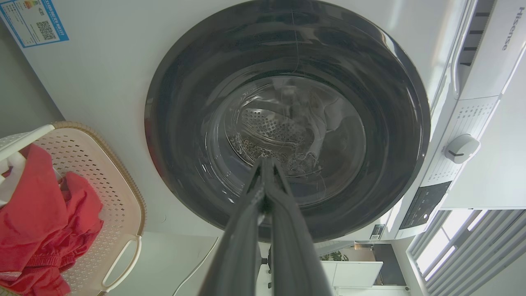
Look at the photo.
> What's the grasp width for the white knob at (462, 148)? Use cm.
I'd say 6 centimeters.
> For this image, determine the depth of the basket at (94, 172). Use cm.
Roughly 38 centimeters from the viewpoint.
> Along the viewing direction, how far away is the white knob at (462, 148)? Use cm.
I'd estimate 37 centimeters.
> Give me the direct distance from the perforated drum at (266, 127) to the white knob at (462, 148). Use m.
The distance is about 0.37 meters.
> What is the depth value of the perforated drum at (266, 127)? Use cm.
Its depth is about 40 centimeters.
